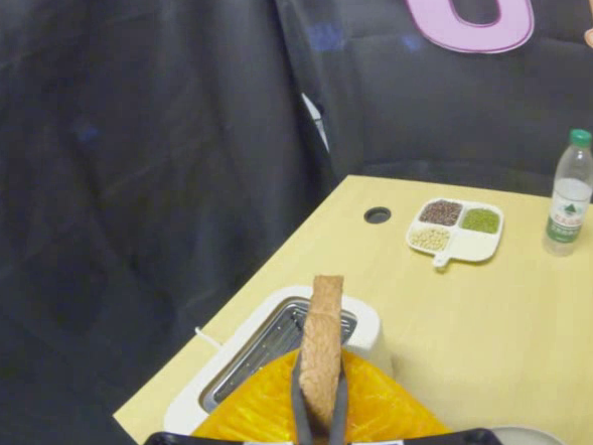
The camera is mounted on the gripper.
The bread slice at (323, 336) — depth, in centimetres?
12.6 cm
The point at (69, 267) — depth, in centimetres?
53.2 cm
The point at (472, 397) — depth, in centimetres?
28.3 cm
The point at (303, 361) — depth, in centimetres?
11.6 cm
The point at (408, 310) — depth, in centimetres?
41.9 cm
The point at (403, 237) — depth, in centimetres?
55.3 cm
